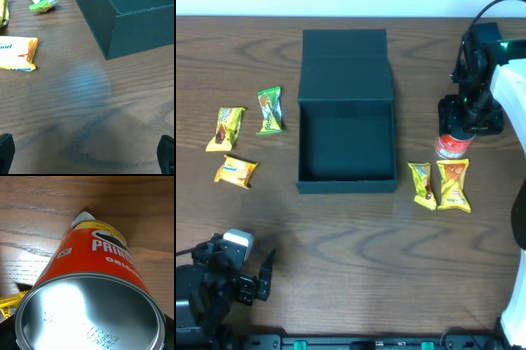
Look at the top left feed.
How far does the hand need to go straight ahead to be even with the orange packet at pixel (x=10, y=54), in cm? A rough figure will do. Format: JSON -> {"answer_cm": 14}
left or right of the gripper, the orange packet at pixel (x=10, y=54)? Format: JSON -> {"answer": "left"}
